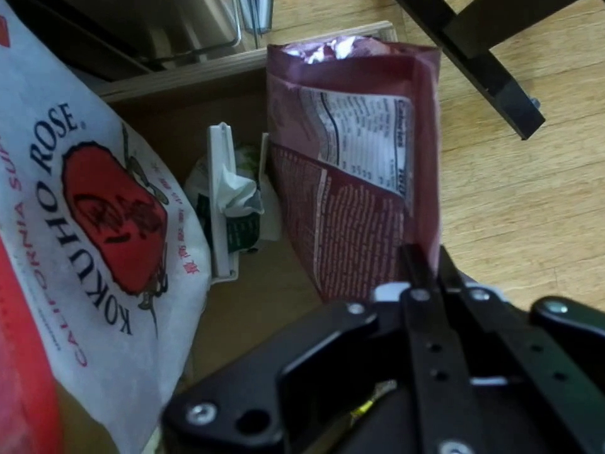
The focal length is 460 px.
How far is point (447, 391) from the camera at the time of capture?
0.265ft

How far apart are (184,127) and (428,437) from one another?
373 mm

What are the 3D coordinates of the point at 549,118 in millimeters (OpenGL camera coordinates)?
(691, 302, -1247)

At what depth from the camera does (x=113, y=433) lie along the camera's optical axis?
0.563 feet

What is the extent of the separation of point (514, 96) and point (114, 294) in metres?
1.129

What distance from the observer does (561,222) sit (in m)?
1.296

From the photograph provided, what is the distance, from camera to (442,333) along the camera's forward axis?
10.1 centimetres

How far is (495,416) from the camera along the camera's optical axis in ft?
0.274

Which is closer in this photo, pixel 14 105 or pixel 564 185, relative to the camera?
pixel 14 105

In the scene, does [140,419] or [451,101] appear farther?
[451,101]

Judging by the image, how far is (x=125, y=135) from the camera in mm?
272

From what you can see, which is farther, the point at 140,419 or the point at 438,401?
the point at 140,419

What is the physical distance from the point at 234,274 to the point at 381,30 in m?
0.186

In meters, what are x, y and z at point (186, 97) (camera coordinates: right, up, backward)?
(-0.088, 0.099, -0.362)

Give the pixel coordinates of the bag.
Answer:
[351,189]

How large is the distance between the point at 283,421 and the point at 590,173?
145.4 centimetres

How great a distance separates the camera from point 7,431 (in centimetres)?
11.0

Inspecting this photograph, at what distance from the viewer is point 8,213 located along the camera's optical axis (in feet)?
0.514
